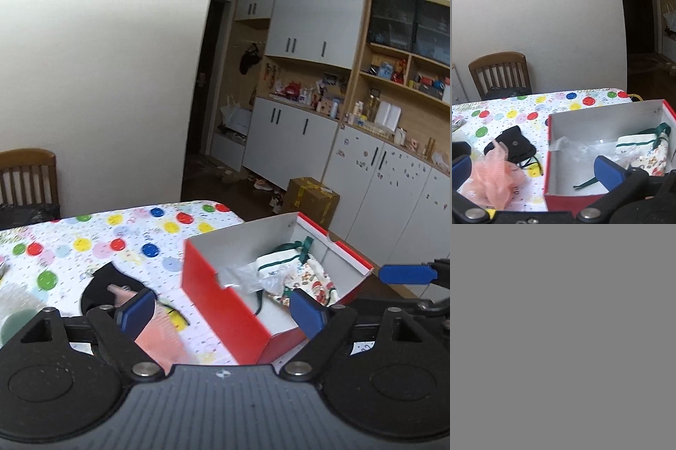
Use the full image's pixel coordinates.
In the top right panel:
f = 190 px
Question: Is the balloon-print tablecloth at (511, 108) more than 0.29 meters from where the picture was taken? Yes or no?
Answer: Yes.

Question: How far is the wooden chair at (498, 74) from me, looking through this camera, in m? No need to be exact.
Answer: The camera is 1.4 meters from the wooden chair at (498, 74).

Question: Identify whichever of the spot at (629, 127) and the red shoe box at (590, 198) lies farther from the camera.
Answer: The spot at (629, 127) is deeper.

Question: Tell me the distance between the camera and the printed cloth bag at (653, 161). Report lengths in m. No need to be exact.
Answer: It's about 0.4 meters away.

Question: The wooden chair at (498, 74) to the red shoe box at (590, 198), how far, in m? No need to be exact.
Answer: roughly 1.3 meters

